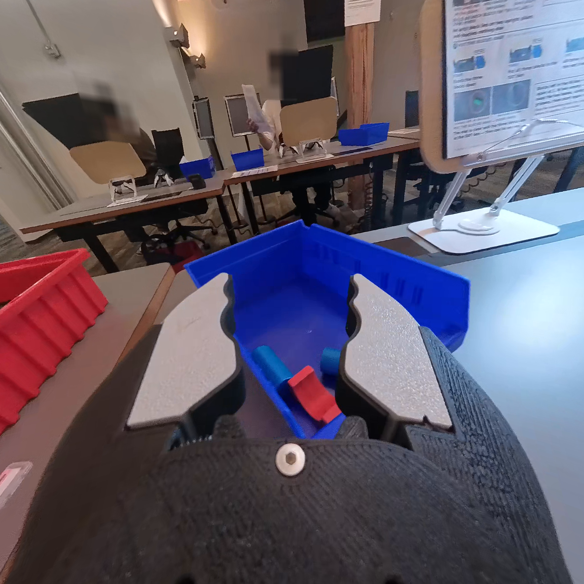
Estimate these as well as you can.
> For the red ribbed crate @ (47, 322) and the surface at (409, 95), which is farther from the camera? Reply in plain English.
Of the pair the red ribbed crate @ (47, 322) and the surface at (409, 95), the one farther out is the surface at (409, 95).
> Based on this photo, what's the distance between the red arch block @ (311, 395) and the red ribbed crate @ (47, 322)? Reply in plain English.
Measured in 3D, the distance from the red arch block @ (311, 395) to the red ribbed crate @ (47, 322) is 36.1 cm.
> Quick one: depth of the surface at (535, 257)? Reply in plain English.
The estimated depth of the surface at (535, 257) from the camera is 41.0 cm.
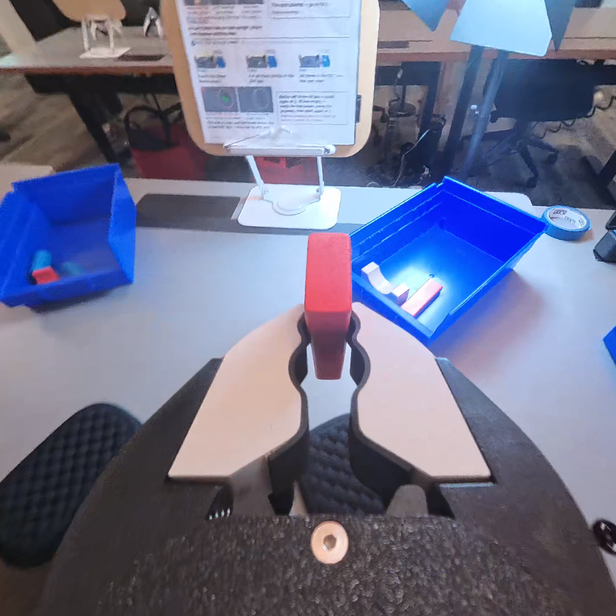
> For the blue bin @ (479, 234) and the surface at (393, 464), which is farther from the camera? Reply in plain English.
Of the pair the blue bin @ (479, 234) and the surface at (393, 464), the one farther out is the blue bin @ (479, 234).
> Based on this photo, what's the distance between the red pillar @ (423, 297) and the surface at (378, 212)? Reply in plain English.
Measured in 3D, the distance from the red pillar @ (423, 297) to the surface at (378, 212) is 28.2 cm.
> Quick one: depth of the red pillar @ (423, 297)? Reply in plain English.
The estimated depth of the red pillar @ (423, 297) from the camera is 52.2 cm.
